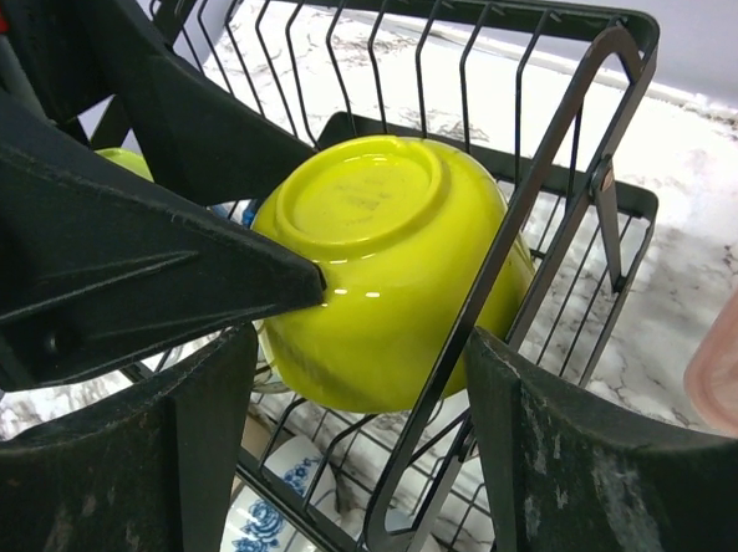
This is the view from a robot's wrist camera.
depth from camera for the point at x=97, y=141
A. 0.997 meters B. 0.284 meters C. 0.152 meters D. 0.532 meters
B. 0.284 meters
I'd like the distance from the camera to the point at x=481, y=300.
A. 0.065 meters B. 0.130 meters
B. 0.130 meters
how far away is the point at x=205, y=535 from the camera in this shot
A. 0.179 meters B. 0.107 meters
B. 0.107 meters
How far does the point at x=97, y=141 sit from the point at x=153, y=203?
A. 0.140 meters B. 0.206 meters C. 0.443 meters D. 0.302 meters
B. 0.206 meters
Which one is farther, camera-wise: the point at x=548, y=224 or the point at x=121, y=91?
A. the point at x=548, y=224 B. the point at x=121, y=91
A. the point at x=548, y=224
